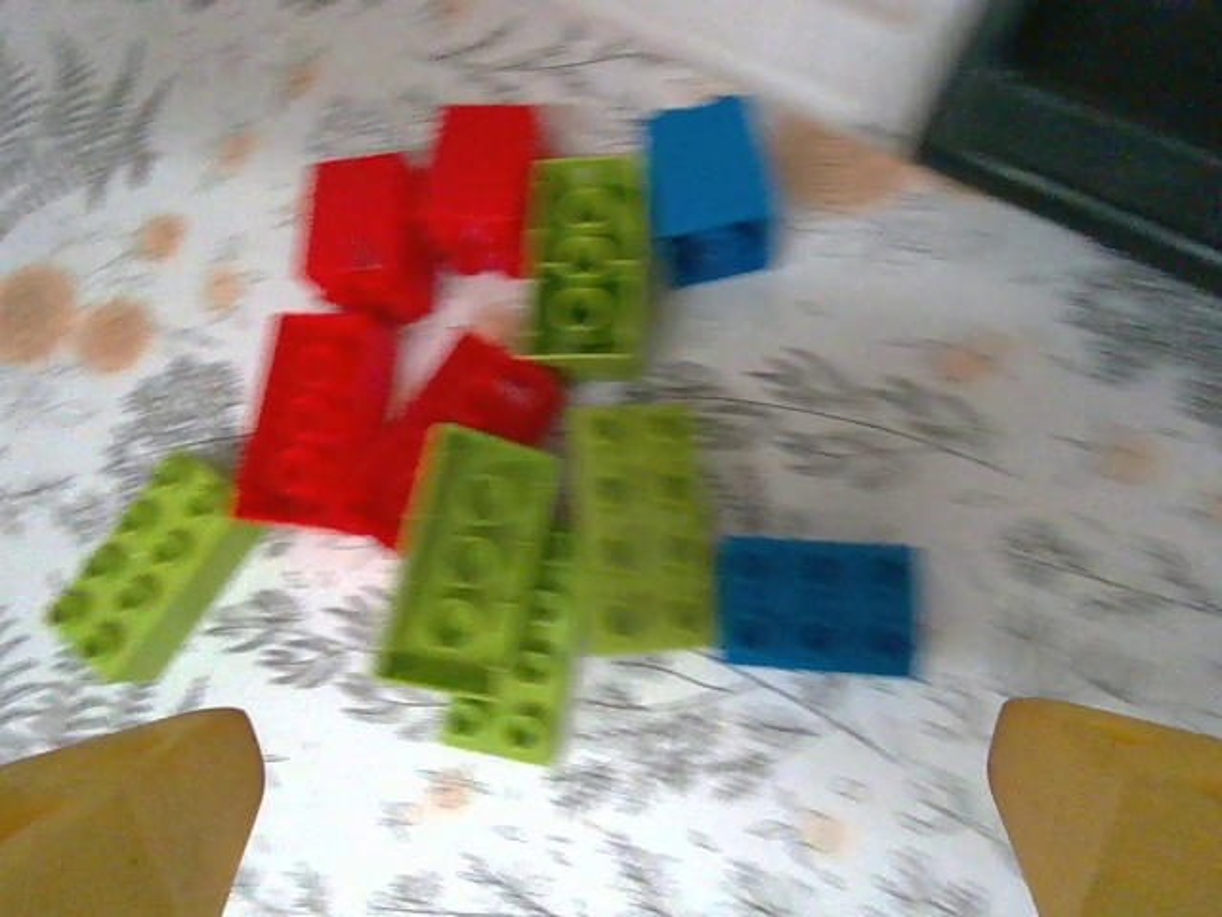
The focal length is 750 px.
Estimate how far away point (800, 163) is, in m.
0.231
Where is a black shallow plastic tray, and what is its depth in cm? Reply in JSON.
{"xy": [1062, 153], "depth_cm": 17.8}
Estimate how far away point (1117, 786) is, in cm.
7.2
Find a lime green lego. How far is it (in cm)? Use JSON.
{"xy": [142, 591], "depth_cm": 20.9}
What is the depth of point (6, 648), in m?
0.239
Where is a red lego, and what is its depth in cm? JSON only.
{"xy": [371, 266], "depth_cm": 21.3}
